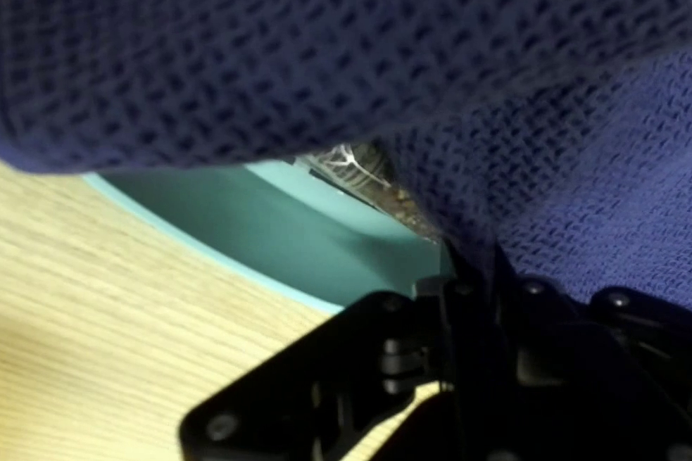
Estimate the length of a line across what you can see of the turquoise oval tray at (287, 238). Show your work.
Real size ≈ 4.3 cm
Opposite edges: (237, 271), (293, 166)
Apparent size = √((293 - 237)² + (271 - 166)²) = 119 px
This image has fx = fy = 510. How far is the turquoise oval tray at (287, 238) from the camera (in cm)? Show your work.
Distance = focal length × real size / apparent size = 510 × 4.3 / 119 = 18.4 cm
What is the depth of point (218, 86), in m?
0.089
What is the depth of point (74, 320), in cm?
19.9
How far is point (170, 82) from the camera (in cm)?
8.9
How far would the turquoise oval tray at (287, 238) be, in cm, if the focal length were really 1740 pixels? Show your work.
Distance = focal length × real size / apparent size = 1740 × 4.3 / 119 = 62.9 cm
